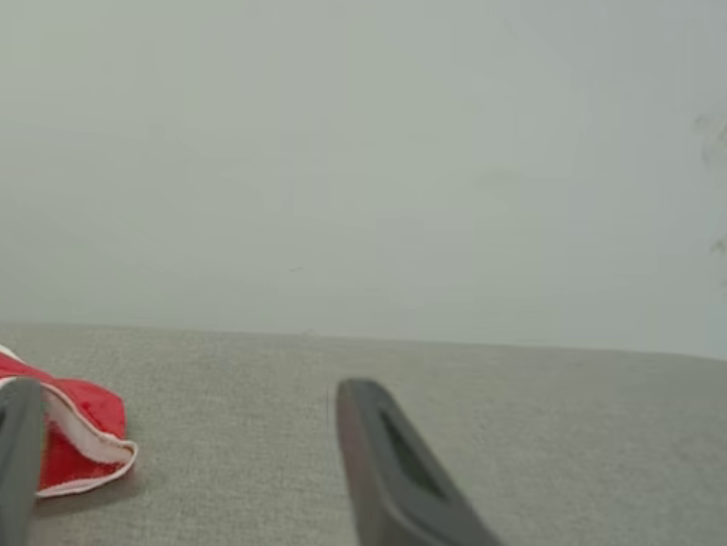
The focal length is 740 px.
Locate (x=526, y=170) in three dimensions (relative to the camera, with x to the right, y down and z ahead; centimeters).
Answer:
(12.8, -8.2, 66.0)

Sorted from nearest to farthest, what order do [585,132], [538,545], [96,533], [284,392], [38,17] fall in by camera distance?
[96,533] → [538,545] → [284,392] → [38,17] → [585,132]

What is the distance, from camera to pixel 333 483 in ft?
1.064

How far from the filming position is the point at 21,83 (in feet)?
1.941

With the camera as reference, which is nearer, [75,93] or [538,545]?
[538,545]

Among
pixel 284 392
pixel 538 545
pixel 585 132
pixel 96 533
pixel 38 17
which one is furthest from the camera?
pixel 585 132

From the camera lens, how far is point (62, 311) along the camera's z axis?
664 millimetres

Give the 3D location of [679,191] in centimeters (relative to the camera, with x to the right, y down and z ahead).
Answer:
(24.9, -6.3, 67.7)

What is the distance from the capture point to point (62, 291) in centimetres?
65.9

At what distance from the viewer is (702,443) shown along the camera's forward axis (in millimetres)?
409

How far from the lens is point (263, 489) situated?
31.4 cm

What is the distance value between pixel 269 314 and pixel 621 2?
36.5 centimetres

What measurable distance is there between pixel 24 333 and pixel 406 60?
0.366 meters

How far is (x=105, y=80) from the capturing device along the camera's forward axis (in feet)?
1.964

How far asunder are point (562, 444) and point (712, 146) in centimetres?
37.5

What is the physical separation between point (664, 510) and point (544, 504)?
2.08 inches

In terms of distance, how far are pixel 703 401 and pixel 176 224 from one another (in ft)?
1.375

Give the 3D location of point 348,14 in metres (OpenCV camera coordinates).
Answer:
(-0.015, -0.199, 0.603)

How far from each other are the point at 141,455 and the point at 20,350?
0.150 m

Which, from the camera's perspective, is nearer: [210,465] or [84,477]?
[84,477]

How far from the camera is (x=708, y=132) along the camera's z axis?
2.174 ft

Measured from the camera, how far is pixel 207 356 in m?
0.439

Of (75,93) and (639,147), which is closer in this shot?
(75,93)
